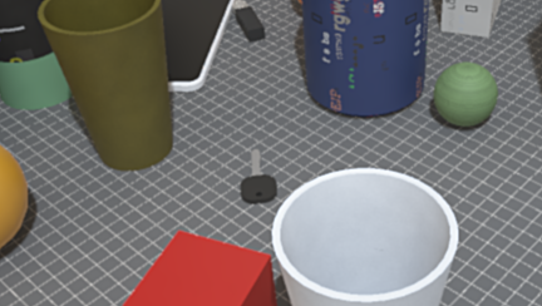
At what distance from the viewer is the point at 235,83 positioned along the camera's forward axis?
57.1 cm

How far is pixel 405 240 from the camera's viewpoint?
35.4 centimetres

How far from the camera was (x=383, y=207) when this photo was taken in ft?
1.155

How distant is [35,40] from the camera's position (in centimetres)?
53.4

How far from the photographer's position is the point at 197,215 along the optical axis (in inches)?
18.27

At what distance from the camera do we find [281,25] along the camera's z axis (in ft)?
2.073

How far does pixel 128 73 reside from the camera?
17.67 inches

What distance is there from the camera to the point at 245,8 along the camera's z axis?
63.5cm
